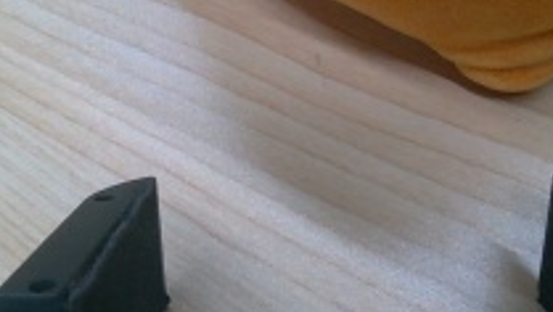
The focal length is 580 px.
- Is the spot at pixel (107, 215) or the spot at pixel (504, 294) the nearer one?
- The spot at pixel (107, 215)
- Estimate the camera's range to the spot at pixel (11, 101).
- 13.1 cm
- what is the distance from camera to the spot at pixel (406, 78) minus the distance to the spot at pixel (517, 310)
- 2.9 cm
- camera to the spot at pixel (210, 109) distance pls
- 12.8 cm
